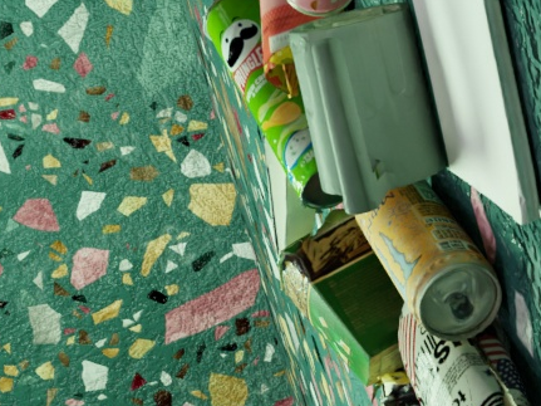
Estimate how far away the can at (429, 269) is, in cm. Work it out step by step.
Opposite edges: (386, 194), (481, 332)
Physical size ≈ 11.0 cm
Size in the image = √((481 − 386)² + (332 − 194)²) = 168 px
Focal length ≈ 1150 px
Distance = focal length × physical size / size in the image = 1150 × 11.0 / 168 = 75.3 cm
